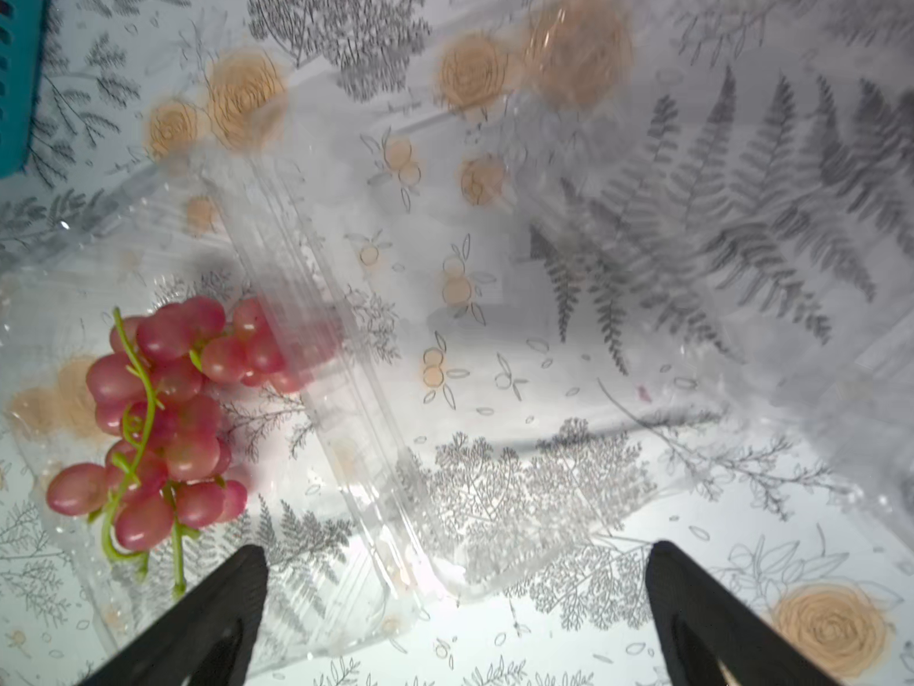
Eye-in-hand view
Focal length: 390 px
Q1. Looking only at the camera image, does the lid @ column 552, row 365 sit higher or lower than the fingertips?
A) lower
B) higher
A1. B

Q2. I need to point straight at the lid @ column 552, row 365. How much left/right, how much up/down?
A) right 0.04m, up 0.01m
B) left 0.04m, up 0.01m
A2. A

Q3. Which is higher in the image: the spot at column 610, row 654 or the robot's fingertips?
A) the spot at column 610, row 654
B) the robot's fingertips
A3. B

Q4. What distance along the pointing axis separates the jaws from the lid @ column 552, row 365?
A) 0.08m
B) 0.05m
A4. A

